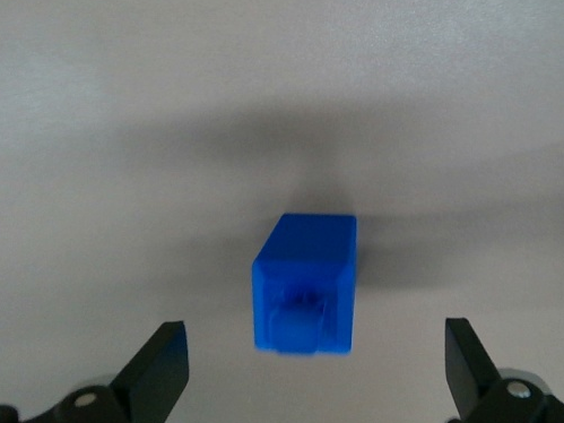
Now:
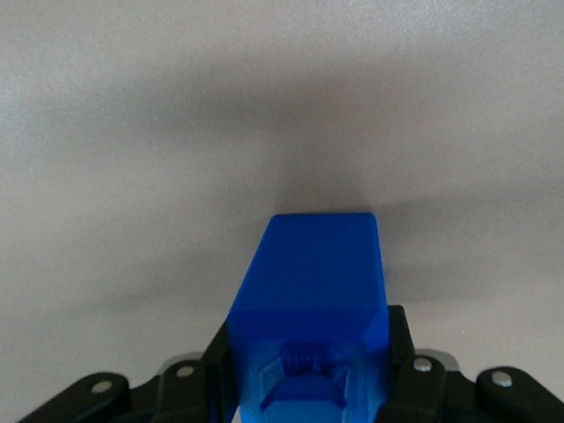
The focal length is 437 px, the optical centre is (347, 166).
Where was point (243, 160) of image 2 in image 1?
[267, 174]
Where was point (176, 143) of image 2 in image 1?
[219, 159]
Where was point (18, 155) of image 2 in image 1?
[101, 164]
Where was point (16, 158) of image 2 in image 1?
[99, 166]
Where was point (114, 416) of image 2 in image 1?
on the gripper
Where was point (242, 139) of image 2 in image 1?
[267, 159]
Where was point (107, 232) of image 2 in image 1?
[160, 224]
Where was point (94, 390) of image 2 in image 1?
on the gripper
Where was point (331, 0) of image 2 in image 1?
[336, 64]
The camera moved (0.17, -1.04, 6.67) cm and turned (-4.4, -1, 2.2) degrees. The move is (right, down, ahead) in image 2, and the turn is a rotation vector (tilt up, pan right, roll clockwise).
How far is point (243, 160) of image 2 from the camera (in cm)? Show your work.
In image 1: (267, 174)
Lens distortion: small
Corrected for the turn = (267, 174) rotated by (4.4, 1, -2.2) degrees = (274, 143)
Parallax in x = 274 - 243 = 31 px
Pixels from centre = 274 - 347 = -73 px
Depth = (focal length × move right - pixels from centre × move ahead) / parallax = (437 × 0.17 - (-73) × 6.67) / 31 = (74.29 - (-486.91)) / 31 = 561.2 / 31 = 18.1 cm
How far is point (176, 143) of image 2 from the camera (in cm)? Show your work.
In image 1: (219, 159)
Lens distortion: small
Corrected for the turn = (219, 159) rotated by (4.4, 1, -2.2) degrees = (226, 130)
Parallax in x = 226 - 176 = 50 px
Pixels from centre = 226 - 347 = -121 px
Depth = (focal length × move right - pixels from centre × move ahead) / parallax = (437 × 0.17 - (-121) × 6.67) / 50 = (74.29 - (-807.07)) / 50 = 881.36 / 50 = 17.6 cm
